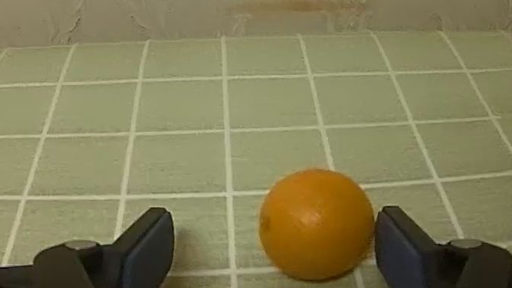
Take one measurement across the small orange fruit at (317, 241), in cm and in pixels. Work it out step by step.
True span ≈ 3.3 cm
Edges: (317, 168), (317, 282)
Apparent span = 282 − 168 = 114 px
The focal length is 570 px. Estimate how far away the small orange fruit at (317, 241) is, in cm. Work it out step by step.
Depth = focal length × true span ÷ apparent span = 570 × 3.3 ÷ 114 = 16.5 cm
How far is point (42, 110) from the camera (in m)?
0.231
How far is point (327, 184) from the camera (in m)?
0.159
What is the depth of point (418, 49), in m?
0.280
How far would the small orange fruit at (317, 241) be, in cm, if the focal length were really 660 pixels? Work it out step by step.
Depth = focal length × true span ÷ apparent span = 660 × 3.3 ÷ 114 = 19.1 cm
